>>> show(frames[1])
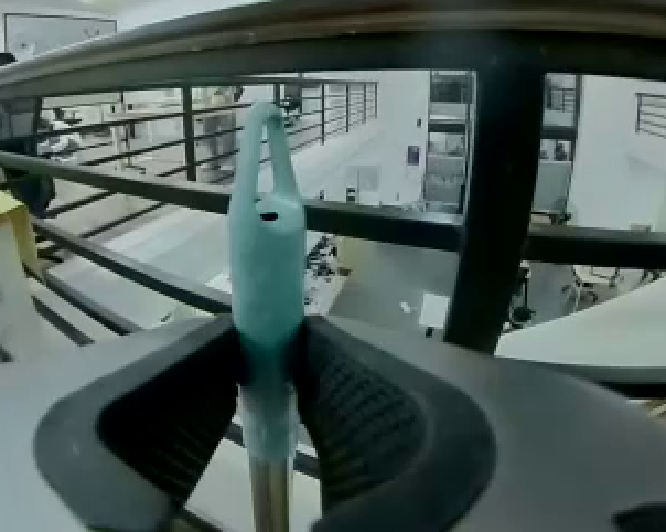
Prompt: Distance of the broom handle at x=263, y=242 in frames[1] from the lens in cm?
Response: 9.3cm.

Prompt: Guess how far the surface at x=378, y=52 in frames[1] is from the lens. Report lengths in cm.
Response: 26.8cm.

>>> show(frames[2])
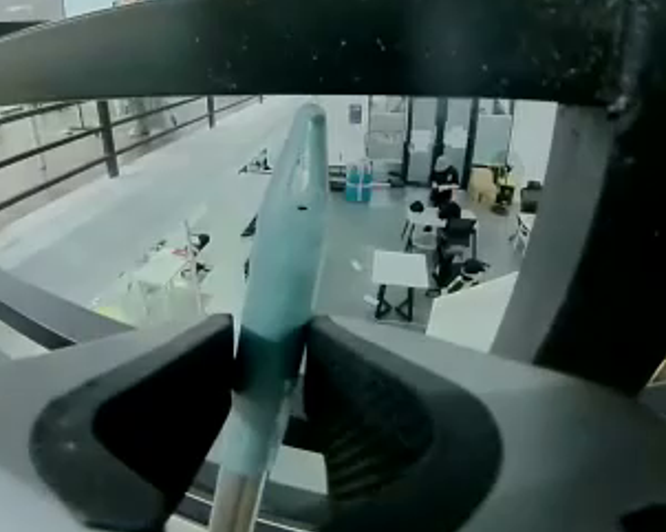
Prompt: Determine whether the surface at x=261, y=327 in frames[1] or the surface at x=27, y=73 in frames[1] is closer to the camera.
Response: The surface at x=261, y=327 in frames[1].

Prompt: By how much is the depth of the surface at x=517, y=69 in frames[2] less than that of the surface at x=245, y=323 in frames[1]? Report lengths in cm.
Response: 3.5cm.

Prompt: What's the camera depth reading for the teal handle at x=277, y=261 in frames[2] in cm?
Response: 10.0cm.

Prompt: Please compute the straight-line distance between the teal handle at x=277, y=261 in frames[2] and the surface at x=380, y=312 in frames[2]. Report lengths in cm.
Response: 469.3cm.

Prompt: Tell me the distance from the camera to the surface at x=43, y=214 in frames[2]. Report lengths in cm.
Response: 124.0cm.

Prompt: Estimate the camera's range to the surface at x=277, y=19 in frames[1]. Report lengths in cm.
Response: 26.8cm.

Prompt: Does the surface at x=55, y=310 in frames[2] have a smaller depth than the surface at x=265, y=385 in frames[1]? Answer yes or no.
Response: No.

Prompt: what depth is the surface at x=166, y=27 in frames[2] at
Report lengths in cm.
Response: 6.9cm.

